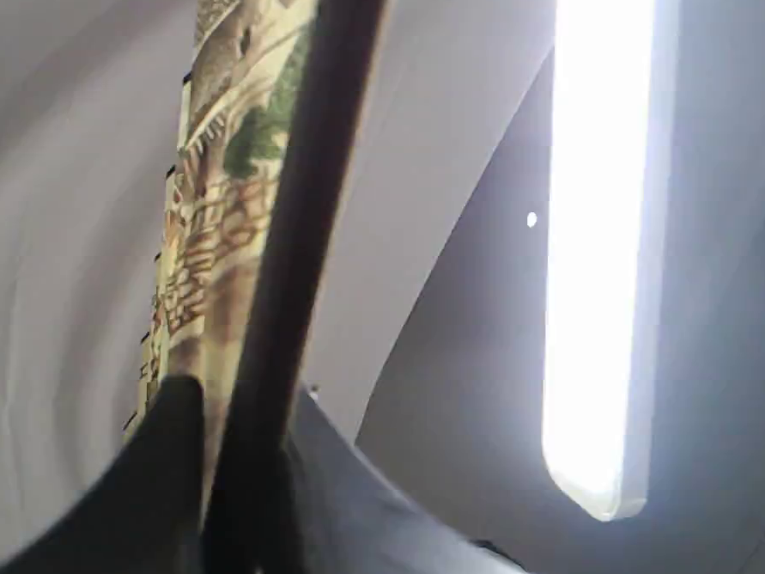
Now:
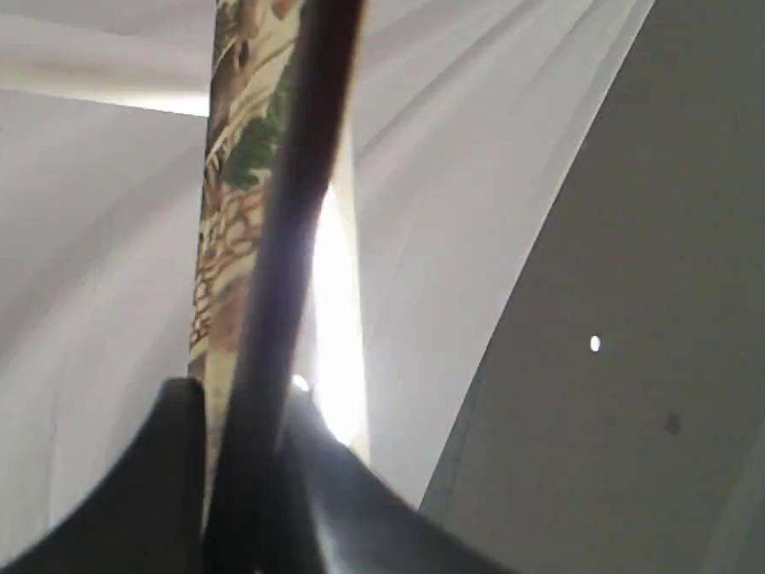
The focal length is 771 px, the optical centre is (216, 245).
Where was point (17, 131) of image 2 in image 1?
out of view
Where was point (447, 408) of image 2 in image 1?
[421, 266]
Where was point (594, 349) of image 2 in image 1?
[534, 224]
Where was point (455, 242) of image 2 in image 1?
[447, 87]
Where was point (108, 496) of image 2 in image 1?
on the gripper
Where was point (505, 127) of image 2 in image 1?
out of view
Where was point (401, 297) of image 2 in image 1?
[386, 147]
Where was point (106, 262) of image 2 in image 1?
[69, 102]
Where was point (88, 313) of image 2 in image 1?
[49, 159]
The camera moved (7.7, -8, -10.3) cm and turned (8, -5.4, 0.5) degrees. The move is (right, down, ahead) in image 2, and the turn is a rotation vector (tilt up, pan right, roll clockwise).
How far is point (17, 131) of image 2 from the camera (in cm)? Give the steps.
In image 1: out of view, so can't triangulate
Depth ≈ 125.0 cm
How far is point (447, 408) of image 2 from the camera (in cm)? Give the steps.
In image 1: (421, 266)
Lens distortion: small
With the camera's turn undone = (421, 266) rotated by (-8, 5.4, -0.5) degrees = (505, 375)
Shift in x = 505 - 447 = 58 px
Pixels from centre = 505 - 216 = 289 px
Depth = (focal length * move right - pixels from centre * move ahead) / shift = (771 * 7.7 - 289 * (-10.3)) / 58 = (5936.7 - (-2976.7)) / 58 = 8913.4 / 58 = 153.7 cm
